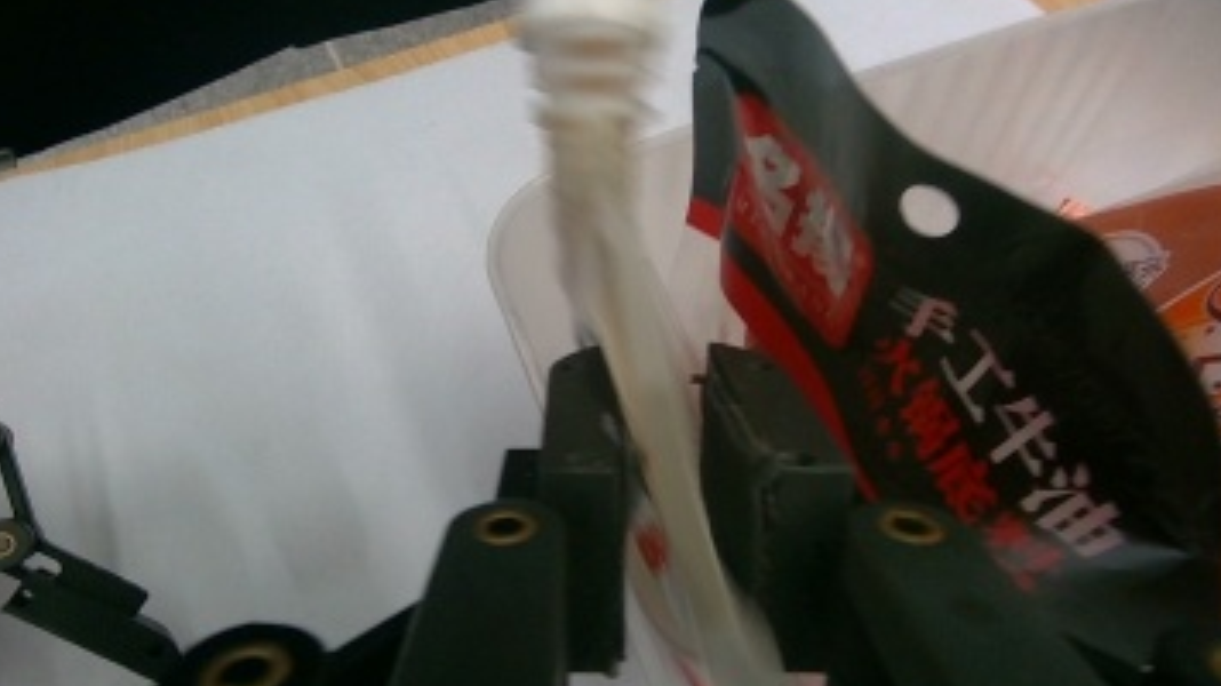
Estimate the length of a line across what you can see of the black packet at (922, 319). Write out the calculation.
Physical size ≈ 10.9 cm
Edges: (697, 138), (1220, 560)
Size in the image = √((1220 − 697)² + (560 − 138)²) = 672 px
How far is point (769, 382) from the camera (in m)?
0.095
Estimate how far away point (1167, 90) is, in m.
0.230
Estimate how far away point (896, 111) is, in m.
0.201
